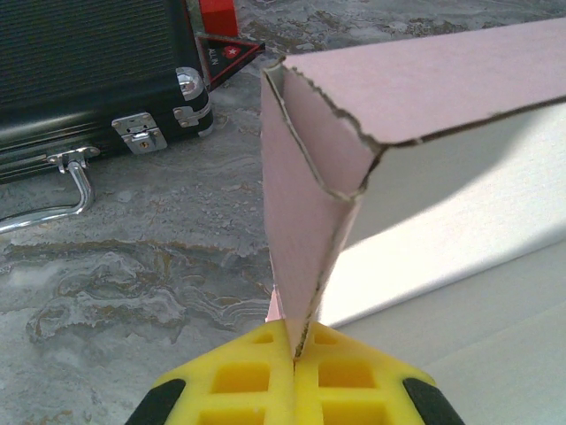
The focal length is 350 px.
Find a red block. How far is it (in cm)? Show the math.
Position in the image: (218, 12)
Endpoints: (202, 18), (235, 18)
Apparent size = 235 − 202 = 33 px
Physical size ≈ 2.9 cm
Distance from the camera = focal length × physical size / apparent size = 350 × 2.9 / 33 = 30.8 cm
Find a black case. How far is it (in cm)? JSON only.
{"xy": [101, 75], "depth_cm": 22.7}
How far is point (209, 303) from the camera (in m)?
0.233
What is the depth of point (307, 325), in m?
0.069
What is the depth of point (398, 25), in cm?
33.2
